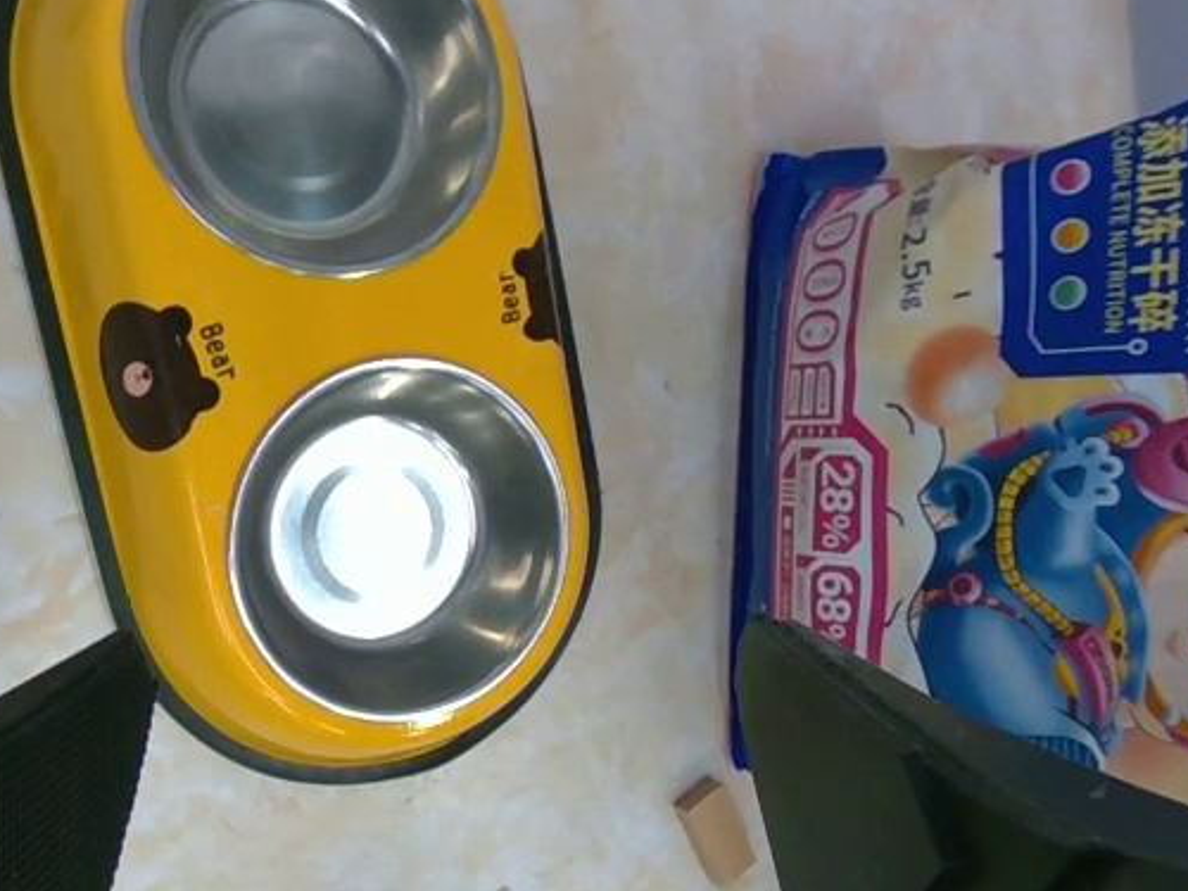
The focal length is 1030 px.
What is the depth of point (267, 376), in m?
0.36
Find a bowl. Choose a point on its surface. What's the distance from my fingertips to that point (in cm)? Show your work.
Where the fingertips would meet: pixel (456, 647), depth ≈ 14.9 cm
Bowl: pixel (74, 229), depth ≈ 35.6 cm
Ahead = object depth - fingertip depth = 35.6 - 14.9 = 20.7 cm
Right of the fingertips ≈ -13.3 cm
Down from the fingertips ≈ -11.8 cm
Straight-line distance = sqrt(ahead^2 + right^2 + down^2) = sqrt(20.7^2 + (-13.3)^2 + (-11.8)^2) = 27.3 cm
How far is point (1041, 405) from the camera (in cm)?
35.0
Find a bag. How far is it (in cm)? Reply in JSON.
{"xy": [1096, 419], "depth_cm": 33.5}
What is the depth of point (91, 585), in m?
0.39
